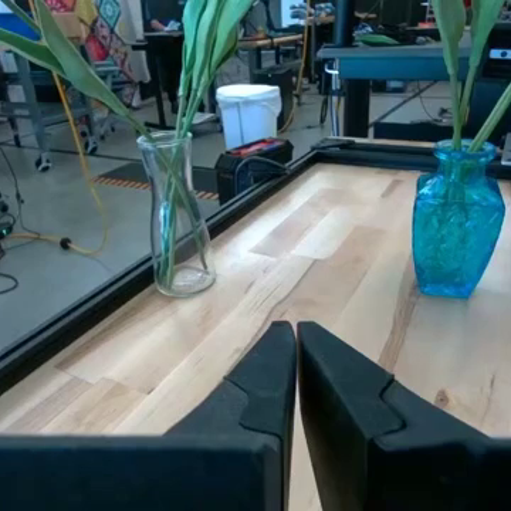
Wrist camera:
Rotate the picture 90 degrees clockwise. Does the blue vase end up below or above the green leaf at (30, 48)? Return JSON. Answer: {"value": "below"}
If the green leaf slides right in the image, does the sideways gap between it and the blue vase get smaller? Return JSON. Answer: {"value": "yes"}
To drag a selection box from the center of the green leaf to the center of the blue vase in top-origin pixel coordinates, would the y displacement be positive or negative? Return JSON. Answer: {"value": "positive"}
